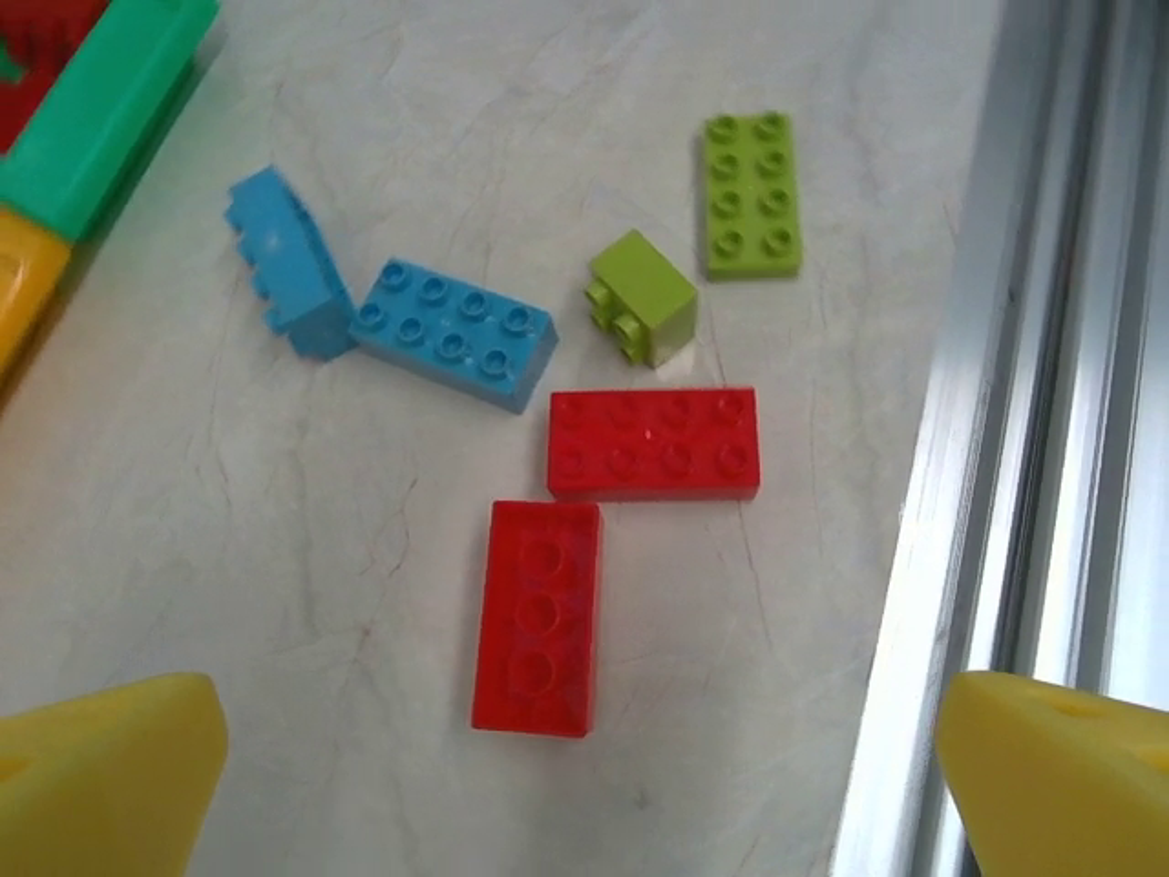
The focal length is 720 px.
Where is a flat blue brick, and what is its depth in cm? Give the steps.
Pixel: (453, 329)
Edges: (367, 294), (544, 368)
Apparent span = √((544 - 367)² + (368 - 294)²) = 192 px
Real span ≈ 6.7 cm
Distance from the camera = focal length · real span / apparent span = 720 · 6.7 / 192 = 25.1 cm
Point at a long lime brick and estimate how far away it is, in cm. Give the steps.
Pixel: (753, 196)
Edges: (702, 197), (797, 195)
Apparent span = √((797 - 702)² + (197 - 195)²) = 95 px
Real span ≈ 3.2 cm
Distance from the camera = focal length · real span / apparent span = 720 · 3.2 / 95 = 24.3 cm
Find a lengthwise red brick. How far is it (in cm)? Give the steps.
Pixel: (536, 618)
Edges: (531, 733), (544, 504)
Apparent span = √((544 - 531)² + (733 - 504)²) = 229 px
Real span ≈ 6.4 cm
Distance from the camera = focal length · real span / apparent span = 720 · 6.4 / 229 = 20.1 cm
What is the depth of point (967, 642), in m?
0.210
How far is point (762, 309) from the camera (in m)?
0.247
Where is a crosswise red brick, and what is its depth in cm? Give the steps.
Pixel: (654, 443)
Edges: (546, 446), (758, 443)
Apparent span = √((758 - 546)² + (446 - 443)²) = 212 px
Real span ≈ 6.4 cm
Distance from the camera = focal length · real span / apparent span = 720 · 6.4 / 212 = 21.7 cm
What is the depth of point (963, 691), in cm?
8.8
